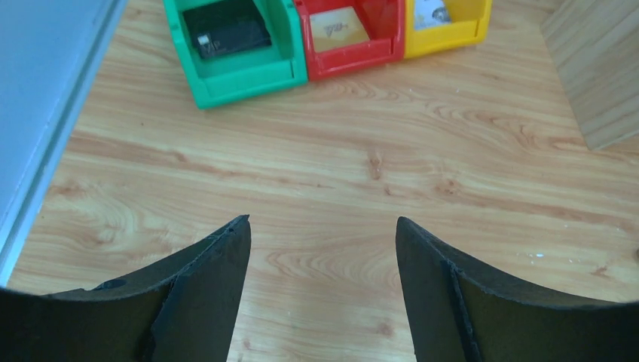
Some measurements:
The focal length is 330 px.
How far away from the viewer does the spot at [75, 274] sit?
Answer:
295 millimetres
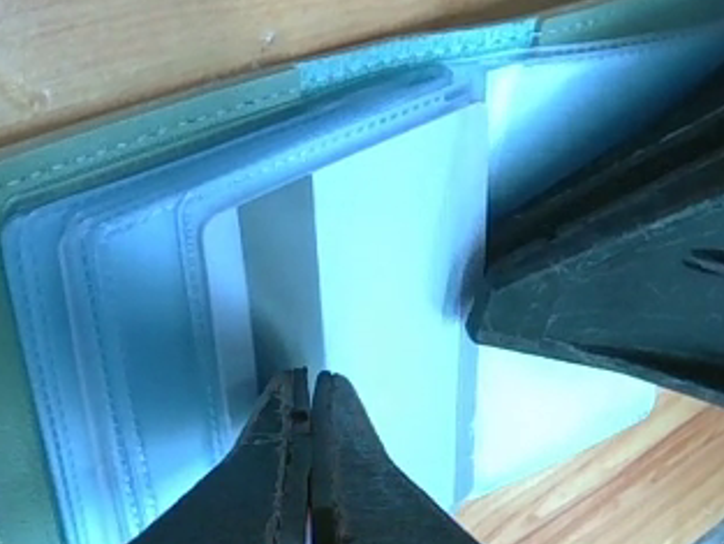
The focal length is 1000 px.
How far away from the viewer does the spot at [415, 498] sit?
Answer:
97 millimetres
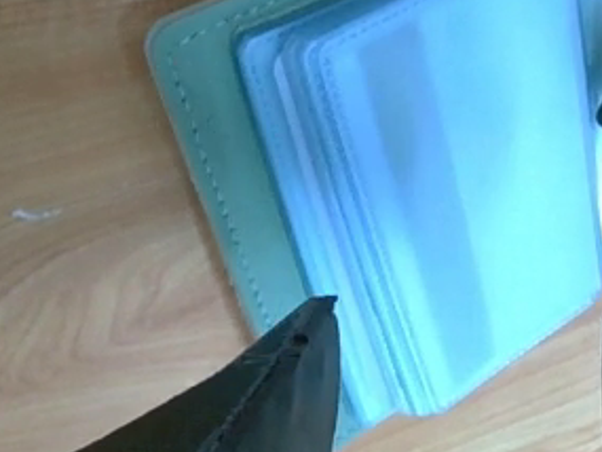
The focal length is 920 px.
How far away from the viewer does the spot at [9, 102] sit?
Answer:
145 millimetres
